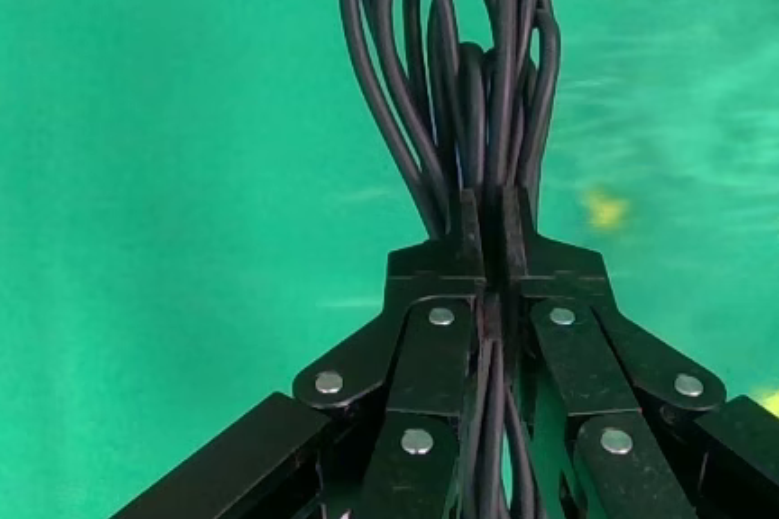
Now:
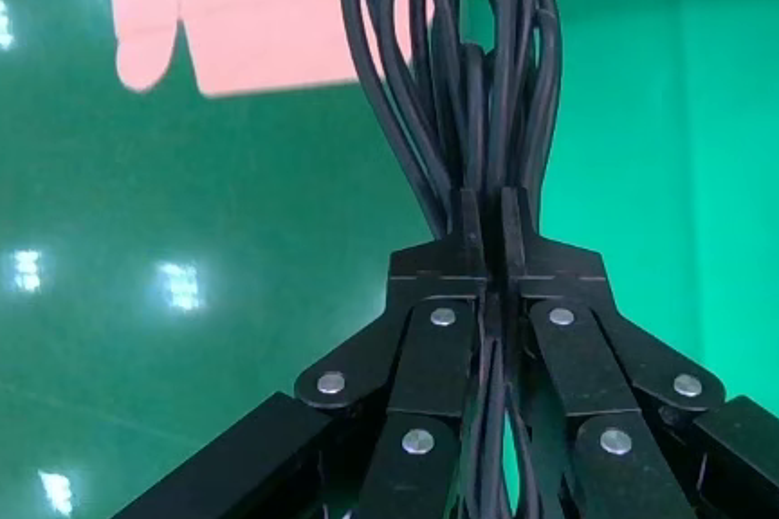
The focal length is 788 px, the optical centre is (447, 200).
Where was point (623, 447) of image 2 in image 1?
on the gripper
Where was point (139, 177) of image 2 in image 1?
out of view
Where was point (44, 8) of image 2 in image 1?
out of view
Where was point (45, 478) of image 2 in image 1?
out of view
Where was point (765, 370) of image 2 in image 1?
[98, 165]
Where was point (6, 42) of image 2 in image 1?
out of view
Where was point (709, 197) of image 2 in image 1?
out of view
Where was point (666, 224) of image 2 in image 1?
out of view
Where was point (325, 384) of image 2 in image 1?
on the gripper
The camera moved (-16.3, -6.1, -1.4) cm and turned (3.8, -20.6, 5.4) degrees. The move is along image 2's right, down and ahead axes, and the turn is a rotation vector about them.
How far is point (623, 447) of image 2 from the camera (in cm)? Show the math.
Match in image 1: it moves with the camera, so can't triangulate
Depth by eye ≈ 9.2 cm
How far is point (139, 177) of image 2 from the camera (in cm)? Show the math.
Match in image 1: out of view, so can't triangulate
Depth by eye ≈ 48.2 cm
